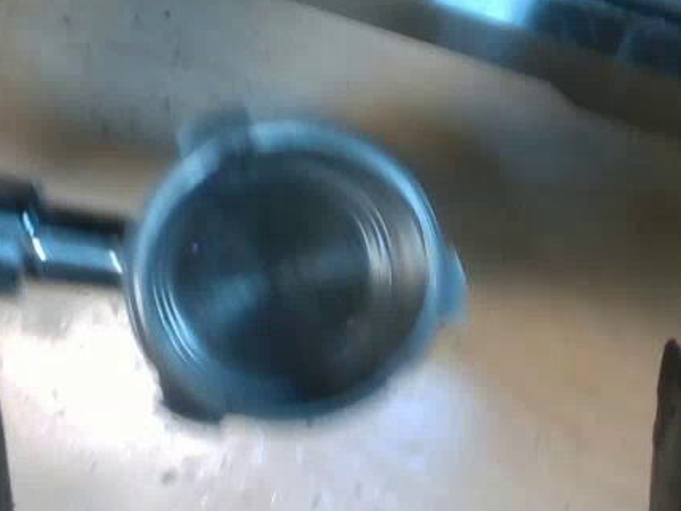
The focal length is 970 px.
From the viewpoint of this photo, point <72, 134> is 31.0 centimeters away.
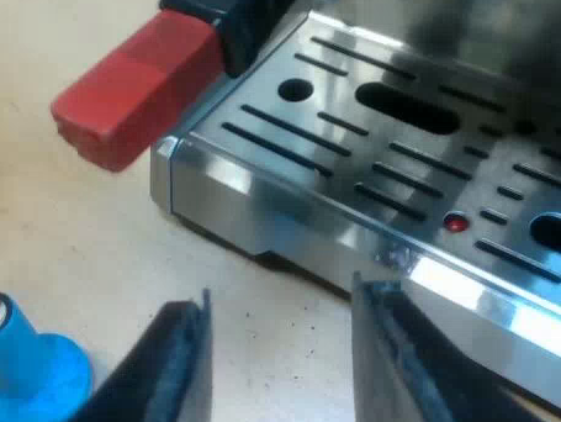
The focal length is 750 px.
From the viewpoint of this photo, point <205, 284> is 38.9 centimeters away.
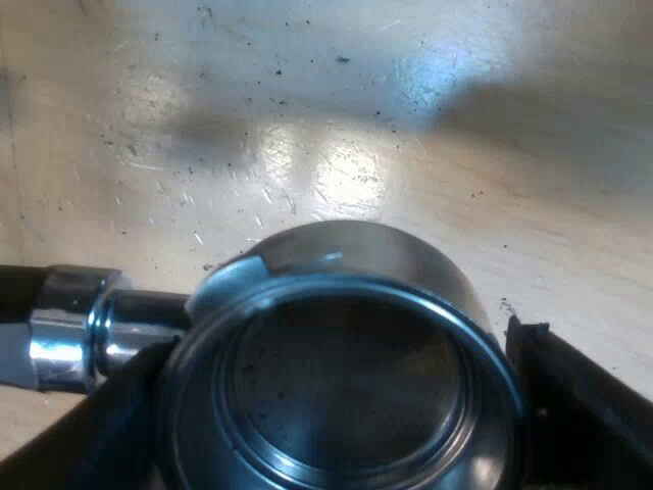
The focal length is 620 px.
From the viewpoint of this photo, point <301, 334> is 13.2 centimeters away.
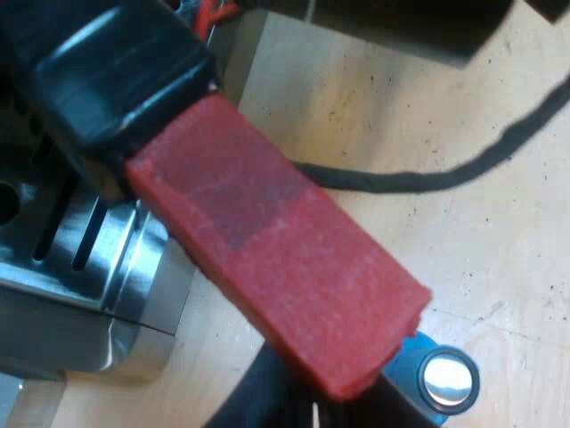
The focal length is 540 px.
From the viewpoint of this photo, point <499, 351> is 27.1 centimeters away.
